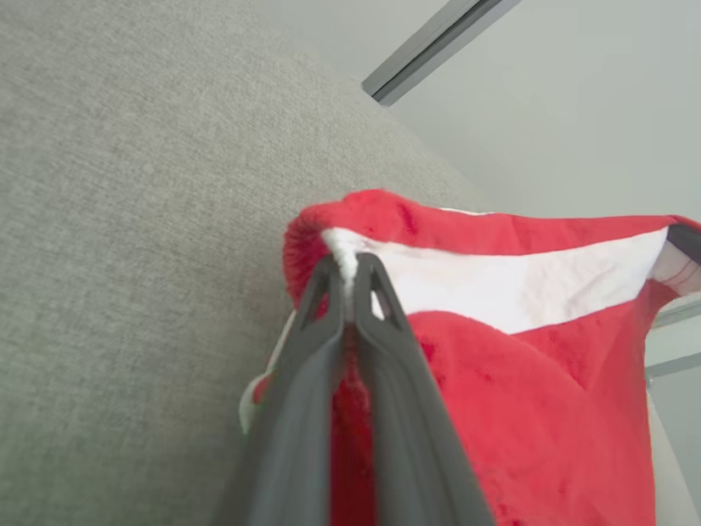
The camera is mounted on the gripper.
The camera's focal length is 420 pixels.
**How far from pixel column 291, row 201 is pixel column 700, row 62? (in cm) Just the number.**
73.9

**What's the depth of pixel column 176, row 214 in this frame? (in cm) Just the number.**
14.2

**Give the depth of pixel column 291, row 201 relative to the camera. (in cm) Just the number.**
18.4

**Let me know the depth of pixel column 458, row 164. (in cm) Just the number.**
75.3

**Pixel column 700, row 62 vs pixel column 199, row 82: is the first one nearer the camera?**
nope

